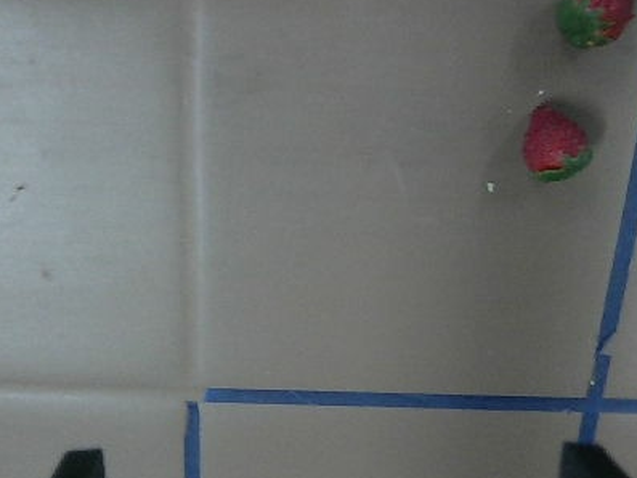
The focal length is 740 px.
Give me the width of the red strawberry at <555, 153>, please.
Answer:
~0.032 metres
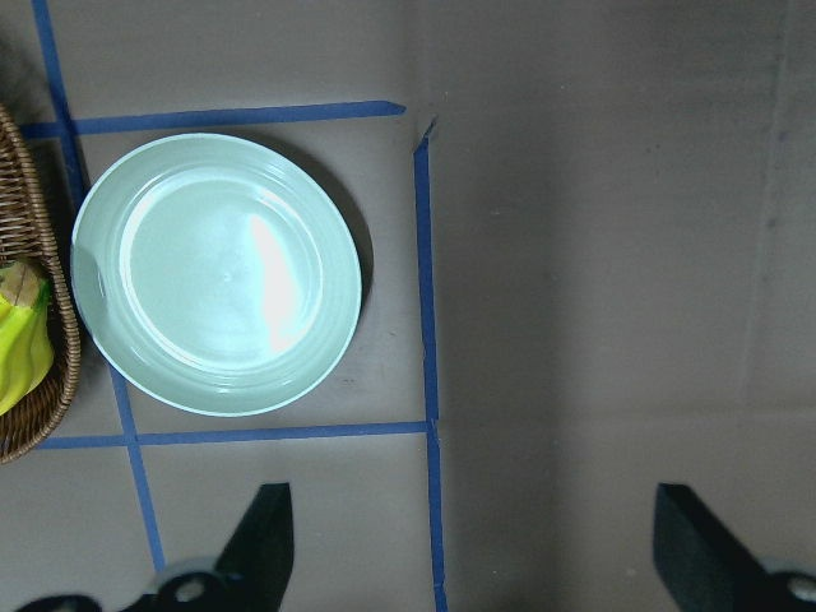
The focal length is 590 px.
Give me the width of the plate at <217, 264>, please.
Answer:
~0.197 metres
